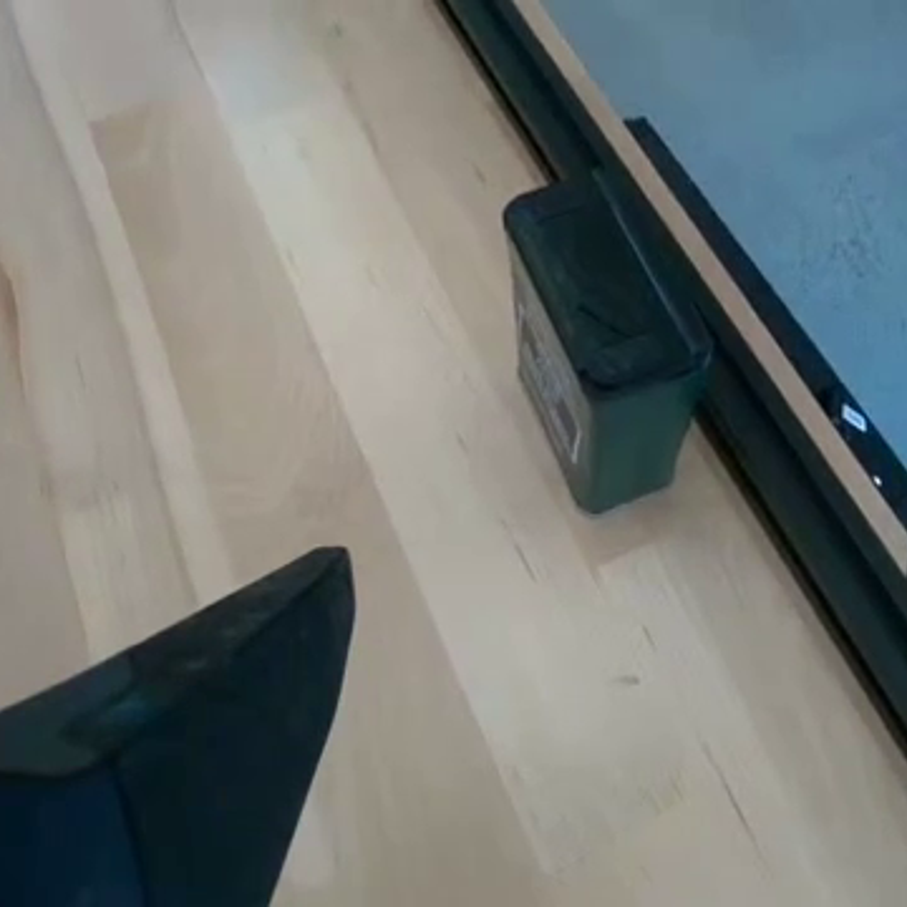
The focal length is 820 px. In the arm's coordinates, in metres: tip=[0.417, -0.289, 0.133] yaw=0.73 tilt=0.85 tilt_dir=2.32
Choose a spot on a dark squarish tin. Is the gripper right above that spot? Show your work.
Dark squarish tin: at (605, 346)
Where the gripper would land: (596, 744)
Error right in the picture ≈ 0.002 m
Error up in the picture ≈ 0.071 m
Picture right, in the arm's axes = (cos(yaw), sin(yaw)) = (cos(0.73), sin(0.73)) = (0.745, 0.667)
Picture up, in the arm's axes = (-sin(yaw), cos(yaw)) = (-0.667, 0.745)
Move = error right · picture right + error up · picture up = 0.002 · (0.745, 0.667) + 0.071 · (-0.667, 0.745) = (-0.046, 0.054) m
Goal = tip + move = (0.417, -0.289) + (-0.046, 0.054) = (0.371, -0.235) m
Distance to move = √((-0.046)² + 0.054²) = 0.071 m
Lined up (within 0.02 m)? 0.071 ≥ 0.02, so no
